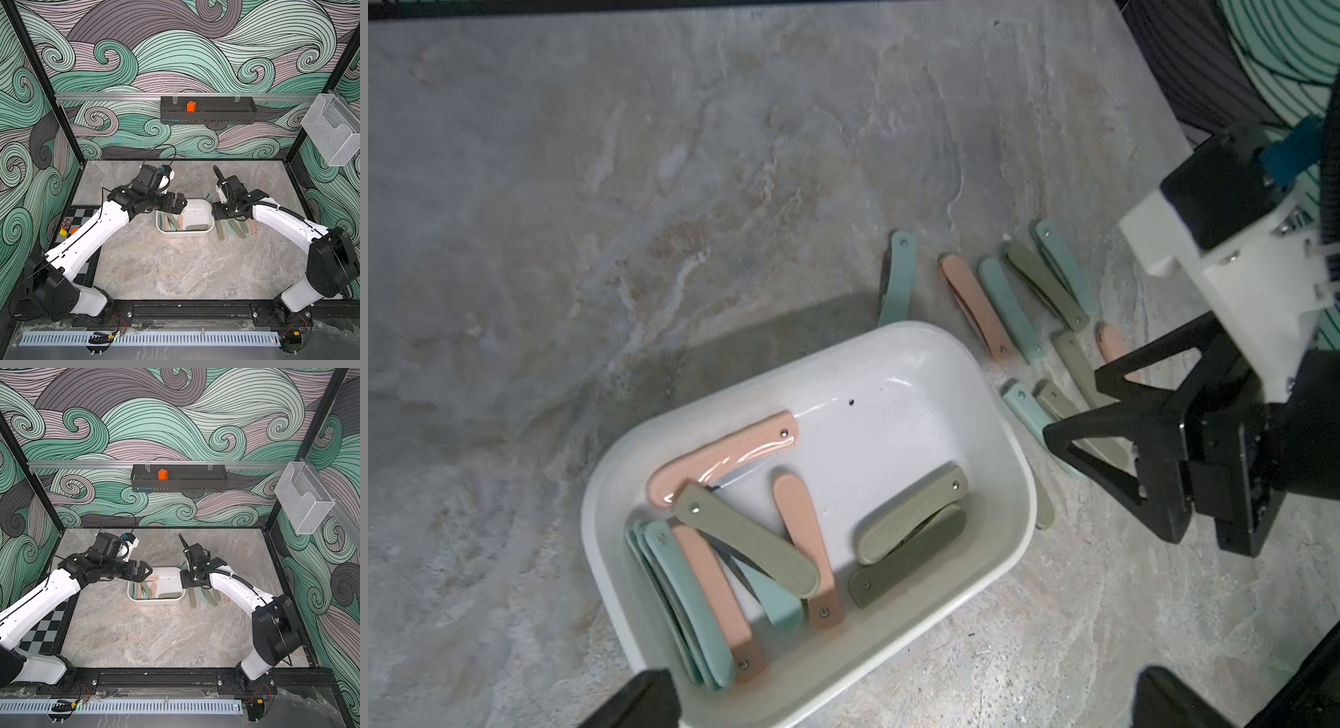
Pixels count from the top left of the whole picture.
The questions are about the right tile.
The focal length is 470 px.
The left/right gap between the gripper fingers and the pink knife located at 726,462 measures 4.4 inches left.
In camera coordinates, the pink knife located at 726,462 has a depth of 11.8 inches.
